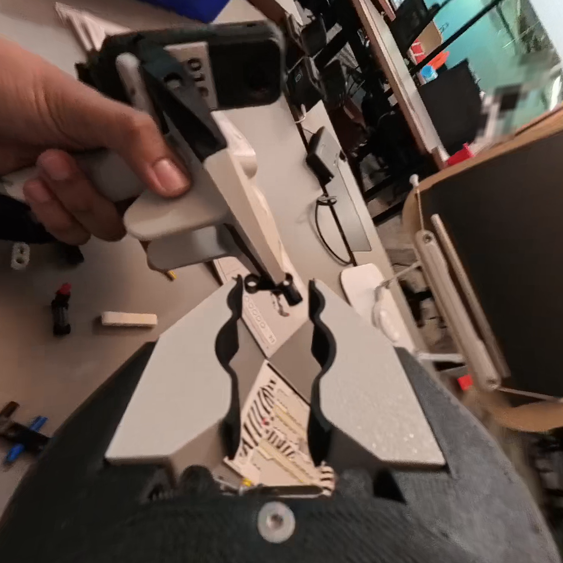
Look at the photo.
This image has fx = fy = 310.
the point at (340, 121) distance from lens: 97 inches
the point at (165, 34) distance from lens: 8 inches
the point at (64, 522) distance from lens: 2 inches
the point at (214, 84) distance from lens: 9 inches
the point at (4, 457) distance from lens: 6 inches
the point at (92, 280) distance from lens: 9 inches
